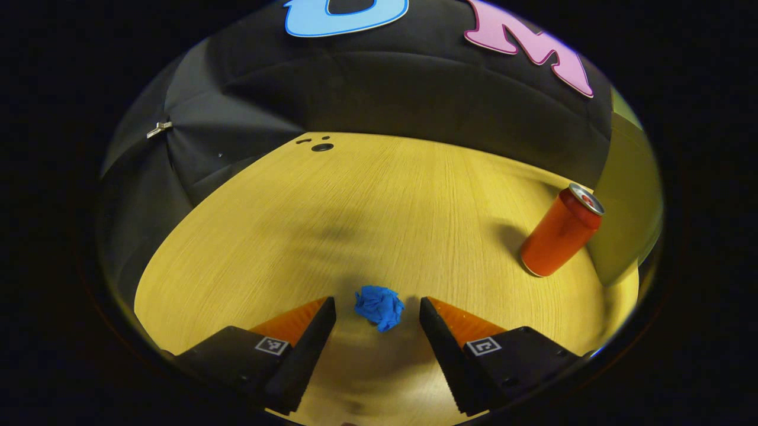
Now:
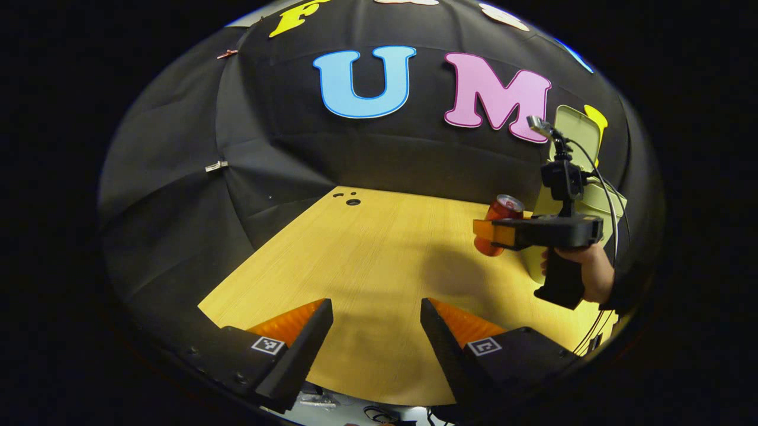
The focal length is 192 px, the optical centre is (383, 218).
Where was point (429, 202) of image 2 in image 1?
[439, 151]
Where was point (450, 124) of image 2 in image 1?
[473, 43]
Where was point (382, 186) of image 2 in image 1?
[367, 128]
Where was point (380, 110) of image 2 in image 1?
[364, 24]
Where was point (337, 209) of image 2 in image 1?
[298, 156]
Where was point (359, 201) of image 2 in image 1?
[331, 146]
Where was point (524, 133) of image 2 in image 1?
[572, 79]
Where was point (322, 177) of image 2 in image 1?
[286, 123]
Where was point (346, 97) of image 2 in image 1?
[316, 17]
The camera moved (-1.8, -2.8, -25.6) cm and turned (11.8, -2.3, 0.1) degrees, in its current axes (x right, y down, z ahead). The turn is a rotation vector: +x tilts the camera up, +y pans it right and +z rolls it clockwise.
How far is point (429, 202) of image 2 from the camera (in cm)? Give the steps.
Same point in image 1: (439, 151)
Lens distortion: too large to triangulate
Depth ≈ 72.0 cm
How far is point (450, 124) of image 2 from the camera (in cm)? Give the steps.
Same point in image 1: (473, 43)
Lens distortion: too large to triangulate
Depth ≈ 49.7 cm
